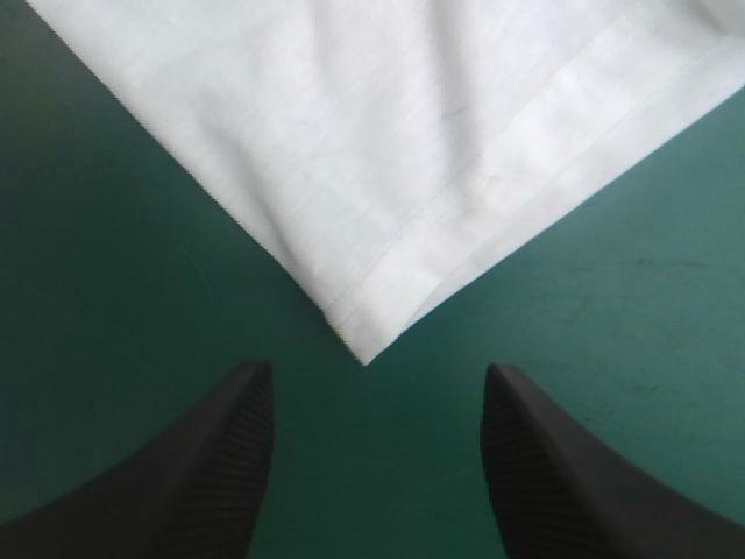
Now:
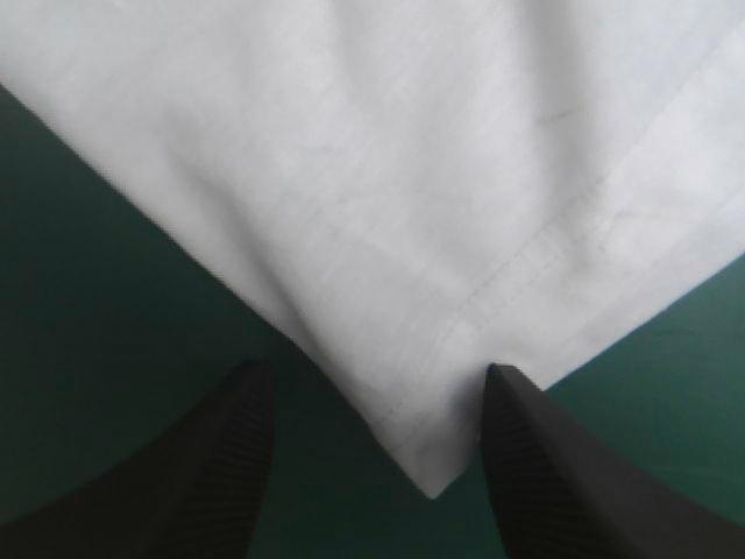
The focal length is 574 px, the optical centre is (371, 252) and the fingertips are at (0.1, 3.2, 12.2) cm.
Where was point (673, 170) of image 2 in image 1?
[525, 151]
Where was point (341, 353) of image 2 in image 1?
[305, 256]
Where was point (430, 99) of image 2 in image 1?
[374, 97]
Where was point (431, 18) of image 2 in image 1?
[376, 45]
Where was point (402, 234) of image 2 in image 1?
[353, 183]
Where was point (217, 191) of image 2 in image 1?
[230, 144]
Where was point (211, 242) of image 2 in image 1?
[223, 180]
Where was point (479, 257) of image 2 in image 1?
[403, 204]
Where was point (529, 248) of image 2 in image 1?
[436, 199]
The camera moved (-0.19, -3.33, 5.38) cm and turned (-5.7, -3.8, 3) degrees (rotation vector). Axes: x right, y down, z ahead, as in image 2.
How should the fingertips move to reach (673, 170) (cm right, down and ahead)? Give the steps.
In image 1: (525, 151)
Lens distortion: small
With the camera's turn undone = (525, 151) rotated by (5.7, 3.8, -3) degrees = (564, 79)
Parallax in x = 564 - 673 = -109 px
Pixels from centre = 564 - 371 = 193 px
Depth = (focal length · move right - pixels from centre · move ahead) / parallax = (574 · (-0.19) - 193 · 5.38) / (-109) = (-109.06 - 1038.34) / (-109) = -1147.4 / (-109) = 10.5 cm
Right of the camera = (x - centre x) · depth / focal length = (673 - 371) · 10.5 / 574 = 5.5 cm
Down from the camera = (y - centre y) · depth / focal length = (170 - 252) · 10.5 / 574 = -1.5 cm
From the fingertips = (right, down, depth) - fingertips = (5.5, -1.5, 10.5) - (0.1, 3.2, 12.2) = (5.4, -4.7, -1.7) cm
Between the fingers? no
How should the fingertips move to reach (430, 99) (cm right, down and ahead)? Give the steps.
In image 1: (374, 97)
Lens distortion: small
With the camera's turn undone = (374, 97) rotated by (5.7, 3.8, -3) degrees = (403, 32)
Parallax in y = 32 - 99 = -67 px
Pixels from centre = 32 - 252 = -220 px
Depth = (focal length · move down - pixels from centre · move ahead) / parallax = (574 · (-3.33) - (-220) · 5.38) / (-67) = (-1911.42 - (-1183.6)) / (-67) = -727.82 / (-67) = 10.9 cm
Right of the camera = (x - centre x) · depth / focal length = (430 - 371) · 10.9 / 574 = 1.1 cm
Down from the camera = (y - centre y) · depth / focal length = (99 - 252) · 10.9 / 574 = -2.9 cm
From the fingertips = (right, down, depth) - fingertips = (1.1, -2.9, 10.9) - (0.1, 3.2, 12.2) = (1.0, -6.1, -1.3) cm
Between the fingers? no
